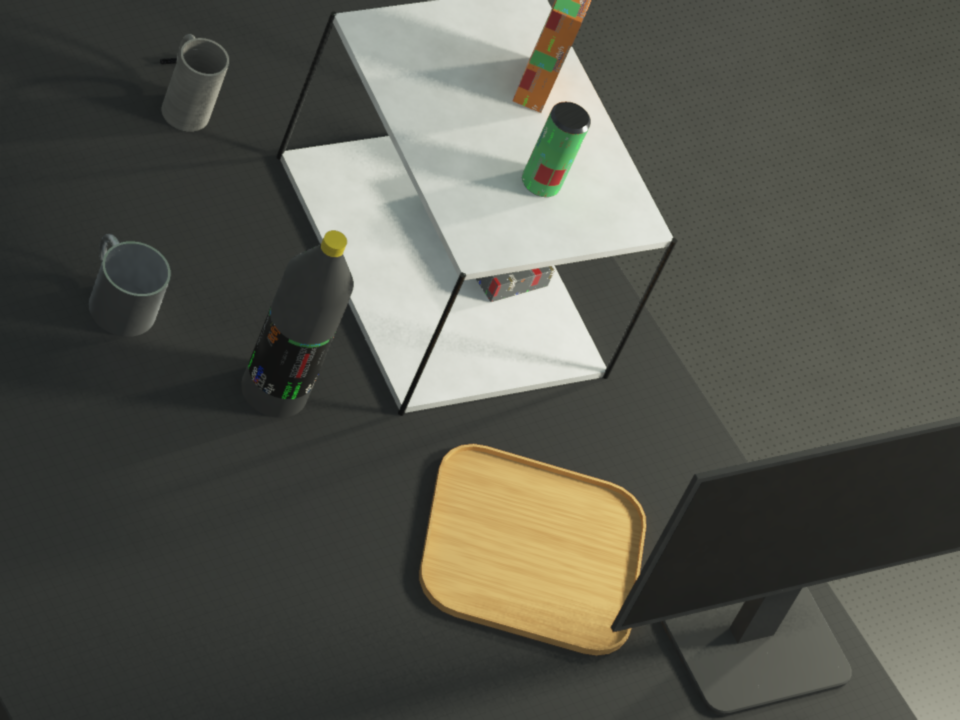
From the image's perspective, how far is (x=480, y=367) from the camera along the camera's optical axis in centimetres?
539.9

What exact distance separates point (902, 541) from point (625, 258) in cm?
158.8

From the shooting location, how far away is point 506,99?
17.441 feet

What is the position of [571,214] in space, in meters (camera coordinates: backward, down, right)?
(-5.225, -0.184, 0.116)

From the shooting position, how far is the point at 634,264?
6.683 meters

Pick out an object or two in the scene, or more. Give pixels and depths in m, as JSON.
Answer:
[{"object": "bottle", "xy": [299, 328], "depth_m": 5.129}, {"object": "monitor", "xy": [786, 546], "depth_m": 5.043}]

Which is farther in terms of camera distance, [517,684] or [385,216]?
[385,216]

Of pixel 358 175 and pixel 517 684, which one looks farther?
pixel 358 175

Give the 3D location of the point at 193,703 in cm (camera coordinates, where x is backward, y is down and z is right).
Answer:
(-496.3, 41.4, -34.5)

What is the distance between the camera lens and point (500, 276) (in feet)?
17.904

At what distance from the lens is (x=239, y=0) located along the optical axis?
18.689 feet

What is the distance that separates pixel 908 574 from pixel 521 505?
1320 mm

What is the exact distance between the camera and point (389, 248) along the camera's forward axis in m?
5.481

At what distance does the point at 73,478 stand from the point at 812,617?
0.969m

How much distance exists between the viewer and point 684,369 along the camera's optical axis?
5515 mm

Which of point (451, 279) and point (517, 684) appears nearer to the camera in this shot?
point (517, 684)

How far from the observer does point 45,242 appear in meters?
5.335

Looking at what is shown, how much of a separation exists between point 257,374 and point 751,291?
166.5cm
